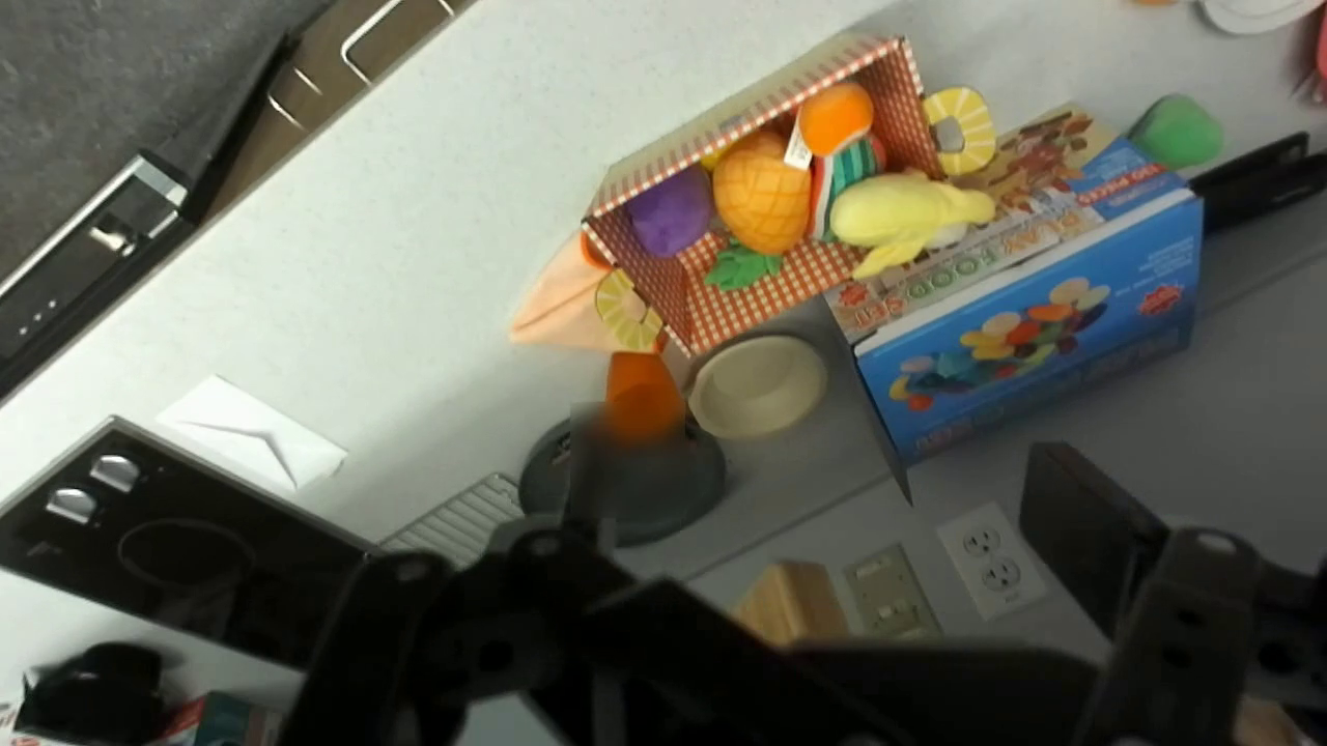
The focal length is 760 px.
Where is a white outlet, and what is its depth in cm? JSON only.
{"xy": [979, 537], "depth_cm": 78.6}
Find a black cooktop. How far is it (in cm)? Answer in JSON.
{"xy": [136, 529], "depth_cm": 87.9}
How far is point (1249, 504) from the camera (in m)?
0.68
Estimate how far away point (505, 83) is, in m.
0.60
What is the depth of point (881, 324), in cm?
63.7
